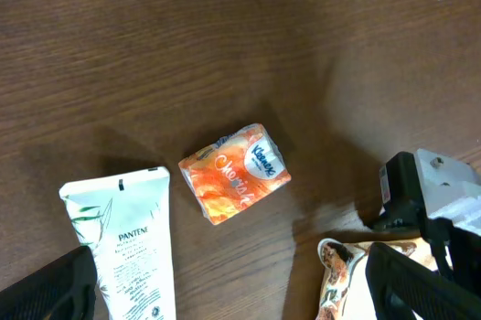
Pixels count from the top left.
width of the orange Kleenex pack?
A. 6.3 in
B. 1.4 in
C. 2.9 in
D. 0.6 in
C.
I want to know how far the white Pantene tube is from the camera.
A. 4.5 in
B. 23.5 in
C. 13.5 in
D. 7.8 in
D.
